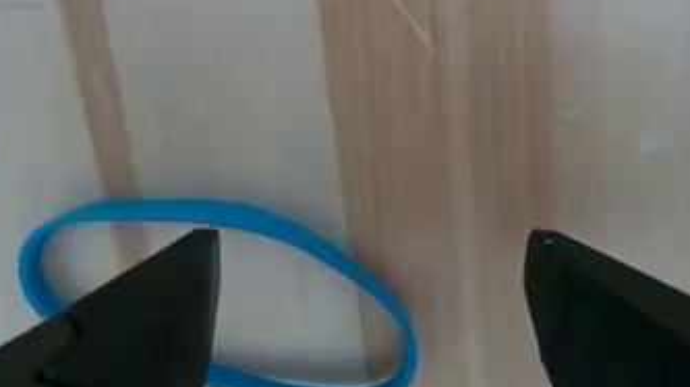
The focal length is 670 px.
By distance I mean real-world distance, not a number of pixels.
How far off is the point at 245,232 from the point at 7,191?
46mm

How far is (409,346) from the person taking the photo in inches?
4.99

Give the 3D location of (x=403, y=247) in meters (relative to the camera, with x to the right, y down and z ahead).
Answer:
(0.010, 0.009, 0.122)

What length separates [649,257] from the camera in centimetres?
12.0

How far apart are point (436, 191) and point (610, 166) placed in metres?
0.029

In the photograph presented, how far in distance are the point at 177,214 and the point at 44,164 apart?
0.087ft

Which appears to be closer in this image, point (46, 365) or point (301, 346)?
point (46, 365)

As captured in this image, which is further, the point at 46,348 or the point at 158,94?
the point at 158,94

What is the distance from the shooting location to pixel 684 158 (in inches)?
4.45

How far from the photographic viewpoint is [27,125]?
11.8cm

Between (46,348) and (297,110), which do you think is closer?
(46,348)

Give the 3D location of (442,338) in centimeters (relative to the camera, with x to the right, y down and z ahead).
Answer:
(1.8, 2.7, 12.8)

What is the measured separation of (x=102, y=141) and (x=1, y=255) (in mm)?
33

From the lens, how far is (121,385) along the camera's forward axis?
0.068m

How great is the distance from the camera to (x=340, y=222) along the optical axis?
4.77 inches

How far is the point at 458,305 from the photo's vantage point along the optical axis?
0.126 meters

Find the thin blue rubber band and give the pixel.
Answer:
(216,303)

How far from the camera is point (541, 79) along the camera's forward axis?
11.0 cm
